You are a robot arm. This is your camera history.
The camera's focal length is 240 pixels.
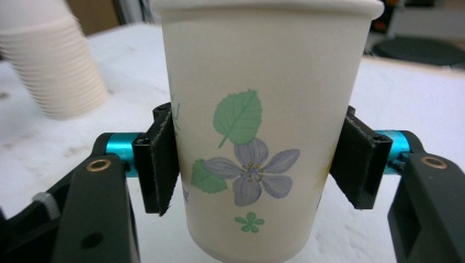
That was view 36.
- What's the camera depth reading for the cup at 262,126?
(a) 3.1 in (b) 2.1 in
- b
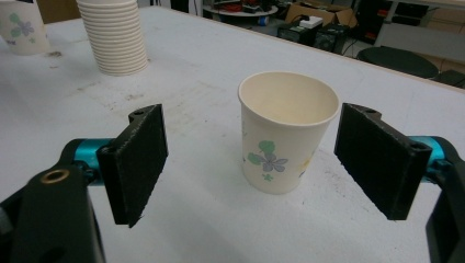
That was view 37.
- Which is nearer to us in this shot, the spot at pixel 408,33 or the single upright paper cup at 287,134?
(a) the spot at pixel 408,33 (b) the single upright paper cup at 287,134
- b
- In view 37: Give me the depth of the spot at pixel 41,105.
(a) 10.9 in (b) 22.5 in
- a
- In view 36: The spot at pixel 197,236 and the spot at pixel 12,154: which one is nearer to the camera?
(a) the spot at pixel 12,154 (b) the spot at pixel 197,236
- b
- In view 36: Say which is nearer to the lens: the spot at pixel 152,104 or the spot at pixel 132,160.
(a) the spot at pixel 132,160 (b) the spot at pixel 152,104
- a
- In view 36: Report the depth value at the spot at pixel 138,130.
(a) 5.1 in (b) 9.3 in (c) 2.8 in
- b
